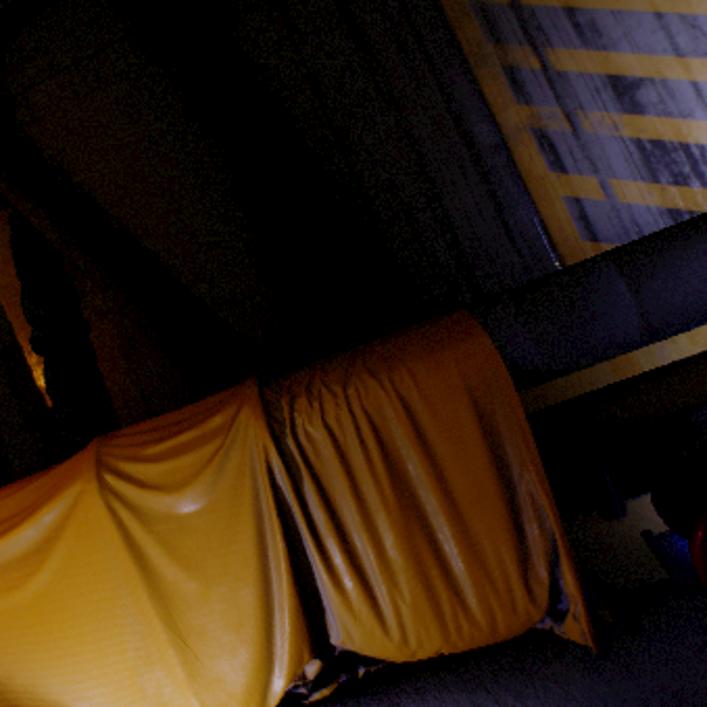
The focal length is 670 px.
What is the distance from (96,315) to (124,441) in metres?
1.46

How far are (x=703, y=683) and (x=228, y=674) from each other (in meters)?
2.17

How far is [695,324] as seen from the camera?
3552 mm

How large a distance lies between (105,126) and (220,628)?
347 cm

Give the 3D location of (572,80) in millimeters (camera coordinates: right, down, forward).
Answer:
(1404, -1813, 4502)

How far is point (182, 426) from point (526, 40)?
336 cm

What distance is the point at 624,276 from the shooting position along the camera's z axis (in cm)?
346

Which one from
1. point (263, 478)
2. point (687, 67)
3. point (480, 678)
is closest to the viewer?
point (263, 478)

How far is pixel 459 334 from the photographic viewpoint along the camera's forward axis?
3499mm

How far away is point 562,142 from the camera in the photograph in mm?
4547

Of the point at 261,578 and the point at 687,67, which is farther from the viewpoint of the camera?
the point at 687,67

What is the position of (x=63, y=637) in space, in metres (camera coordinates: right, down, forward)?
(-1.56, 1.49, 3.57)

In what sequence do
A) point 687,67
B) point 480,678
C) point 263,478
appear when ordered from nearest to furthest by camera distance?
point 263,478 < point 480,678 < point 687,67

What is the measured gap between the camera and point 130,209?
468 cm

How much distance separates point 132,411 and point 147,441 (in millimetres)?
1267

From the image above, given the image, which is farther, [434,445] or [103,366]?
[103,366]

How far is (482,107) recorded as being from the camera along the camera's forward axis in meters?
4.54

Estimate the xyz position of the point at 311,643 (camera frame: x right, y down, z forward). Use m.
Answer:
(-0.26, 1.47, 3.72)

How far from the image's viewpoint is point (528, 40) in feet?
14.7

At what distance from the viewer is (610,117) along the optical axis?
4.52 meters

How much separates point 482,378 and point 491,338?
7.8 inches

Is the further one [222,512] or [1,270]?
[1,270]

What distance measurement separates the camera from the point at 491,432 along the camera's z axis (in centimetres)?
352
